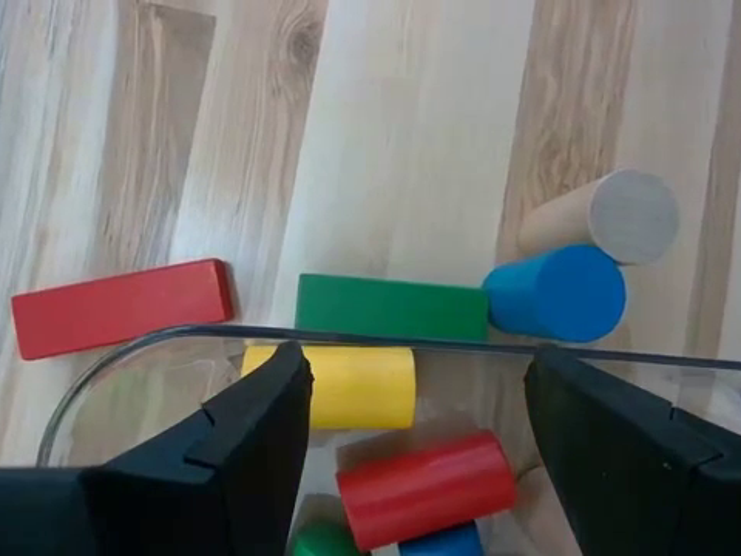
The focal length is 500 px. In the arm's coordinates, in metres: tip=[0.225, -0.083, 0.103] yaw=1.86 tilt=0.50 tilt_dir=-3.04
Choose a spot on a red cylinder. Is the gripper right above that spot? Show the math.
Red cylinder: at (425, 491)
Spot straight below the gripper: (381, 363)
Gap right in the picture ≈ 0.016 m
Gap up in the picture ≈ -0.044 m
Picture right, in the arm's axes = (cos(yaw), sin(yaw)) = (cos(1.86), sin(1.86)) = (-0.285, 0.958)
Picture up, in the arm's axes = (-sin(yaw), cos(yaw)) = (-0.958, -0.285)
Move = gap right * picture right + gap up * picture up = 0.016 * (-0.285, 0.958) + (-0.044) * (-0.958, -0.285) = (0.038, 0.028) m
New position = tip + move = (0.225, -0.083) + (0.038, 0.028) = (0.263, -0.055) m
Length of the move = sqrt(0.038^2 + 0.028^2) = 0.047 m
Lined up (within 0.02 m)? 0.047 >= 0.02, so no
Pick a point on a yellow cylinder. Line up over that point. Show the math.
Yellow cylinder: at (363, 391)
Spot straight below the gripper: (381, 363)
Gap right in the picture ≈ -0.007 m
Gap up in the picture ≈ -0.009 m
Picture right, in the arm's axes = (cos(yaw), sin(yaw)) = (cos(1.86), sin(1.86)) = (-0.285, 0.958)
Picture up, in the arm's axes = (-sin(yaw), cos(yaw)) = (-0.958, -0.285)
Move = gap right * picture right + gap up * picture up = -0.007 * (-0.285, 0.958) + (-0.009) * (-0.958, -0.285) = (0.011, -0.004) m
New position = tip + move = (0.225, -0.083) + (0.011, -0.004) = (0.236, -0.087) m
Length of the move = sqrt(0.011^2 + (-0.004)^2) = 0.012 m
Lined up before the move (within 0.02 m)? 0.012 < 0.02, so yes
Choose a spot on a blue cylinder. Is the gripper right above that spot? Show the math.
Blue cylinder: at (556, 292)
Spot straight below the gripper: (381, 363)
Gap right in the picture ≈ 0.049 m
Gap up in the picture ≈ 0.022 m
Picture right, in the arm's axes = (cos(yaw), sin(yaw)) = (cos(1.86), sin(1.86)) = (-0.285, 0.958)
Picture up, in the arm's axes = (-sin(yaw), cos(yaw)) = (-0.958, -0.285)
Move = gap right * picture right + gap up * picture up = 0.049 * (-0.285, 0.958) + 0.022 * (-0.958, -0.285) = (-0.035, 0.041) m
New position = tip + move = (0.225, -0.083) + (-0.035, 0.041) = (0.190, -0.042) m
Length of the move = sqrt((-0.035)^2 + 0.041^2) = 0.054 m
Lined up (within 0.02 m)? 0.054 >= 0.02, so no
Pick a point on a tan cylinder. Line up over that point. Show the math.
Tan cylinder: at (615, 215)
Spot straight below the gripper: (381, 363)
Gap right in the picture ≈ 0.068 m
Gap up in the picture ≈ 0.046 m
Picture right, in the arm's axes = (cos(yaw), sin(yaw)) = (cos(1.86), sin(1.86)) = (-0.285, 0.958)
Picture up, in the arm's axes = (-sin(yaw), cos(yaw)) = (-0.958, -0.285)
Move = gap right * picture right + gap up * picture up = 0.068 * (-0.285, 0.958) + 0.046 * (-0.958, -0.285) = (-0.063, 0.052) m
New position = tip + move = (0.225, -0.083) + (-0.063, 0.052) = (0.162, -0.031) m
Length of the move = sqrt((-0.063)^2 + 0.052^2) = 0.082 m
Lined up before the move (within 0.02 m)? 0.082 >= 0.02, so no
